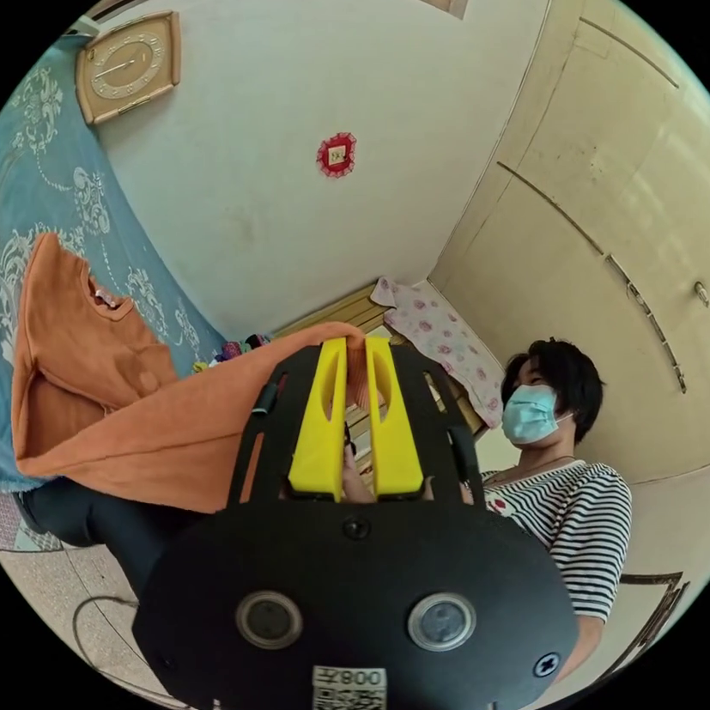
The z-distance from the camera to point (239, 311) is 187 cm.
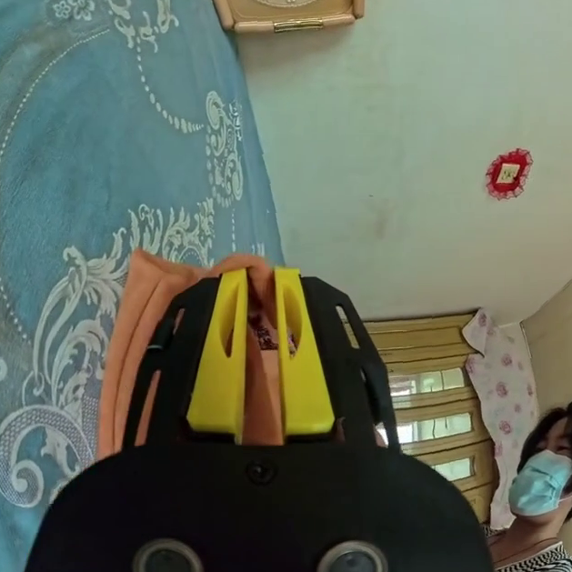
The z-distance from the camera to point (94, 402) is 16 cm.
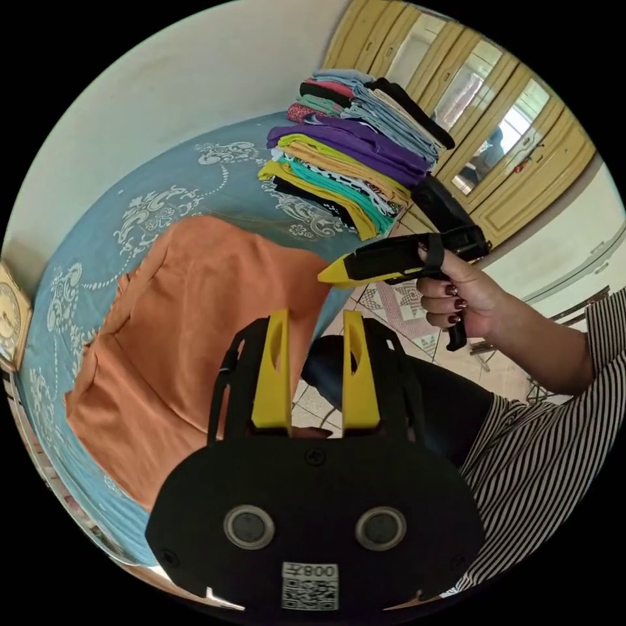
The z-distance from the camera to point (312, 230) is 45 cm.
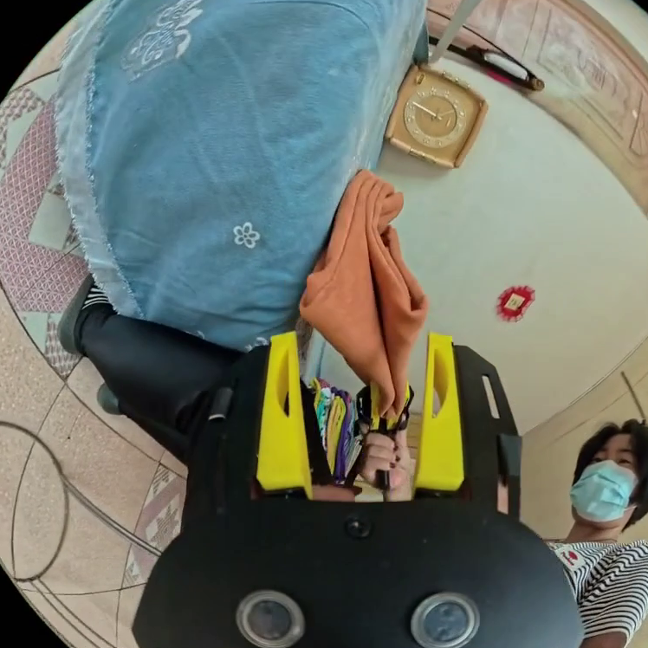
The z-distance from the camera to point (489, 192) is 95 cm.
